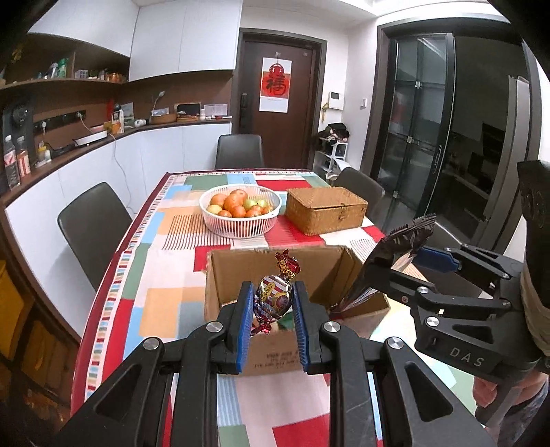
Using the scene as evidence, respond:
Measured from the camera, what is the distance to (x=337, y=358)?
60 millimetres

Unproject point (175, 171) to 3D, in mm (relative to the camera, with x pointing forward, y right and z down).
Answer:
(1810, -931, -598)

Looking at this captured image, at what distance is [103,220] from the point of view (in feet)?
2.20

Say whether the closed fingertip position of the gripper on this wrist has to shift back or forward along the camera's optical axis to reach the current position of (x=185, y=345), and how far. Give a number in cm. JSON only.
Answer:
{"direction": "back", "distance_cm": 6.6}

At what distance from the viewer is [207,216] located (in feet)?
1.89

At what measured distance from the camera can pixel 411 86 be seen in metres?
1.12

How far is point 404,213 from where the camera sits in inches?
60.18

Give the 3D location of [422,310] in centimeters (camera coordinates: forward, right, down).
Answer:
(9.1, 8.4, 4.3)

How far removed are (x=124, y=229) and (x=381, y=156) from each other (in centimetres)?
206.3

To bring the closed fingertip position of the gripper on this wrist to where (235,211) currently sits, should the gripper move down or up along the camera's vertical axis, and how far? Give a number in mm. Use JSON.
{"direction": "up", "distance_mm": 97}

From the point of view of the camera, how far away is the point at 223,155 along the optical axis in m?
1.58

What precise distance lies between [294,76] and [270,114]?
55.4 centimetres

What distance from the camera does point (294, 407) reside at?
238 mm

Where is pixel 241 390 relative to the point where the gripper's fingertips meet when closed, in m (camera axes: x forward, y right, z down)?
(0.128, -0.048, 0.207)

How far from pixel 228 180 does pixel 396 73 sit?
5.804 ft

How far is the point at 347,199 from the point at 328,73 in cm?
205.8

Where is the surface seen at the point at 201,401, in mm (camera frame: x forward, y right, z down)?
(42, -19, 46)

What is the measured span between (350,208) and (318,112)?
6.339 ft

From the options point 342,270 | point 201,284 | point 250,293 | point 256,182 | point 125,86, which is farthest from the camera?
point 125,86

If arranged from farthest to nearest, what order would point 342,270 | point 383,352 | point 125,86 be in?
point 125,86 → point 342,270 → point 383,352

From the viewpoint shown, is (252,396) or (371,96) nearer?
(252,396)

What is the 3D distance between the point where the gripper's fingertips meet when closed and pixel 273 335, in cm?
10.2

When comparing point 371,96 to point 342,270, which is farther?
point 371,96

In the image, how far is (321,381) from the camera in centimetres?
27.7

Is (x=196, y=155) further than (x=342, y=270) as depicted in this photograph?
Yes

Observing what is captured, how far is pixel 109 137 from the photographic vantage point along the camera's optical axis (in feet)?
3.37

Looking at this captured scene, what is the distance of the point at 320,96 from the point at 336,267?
228.7 centimetres
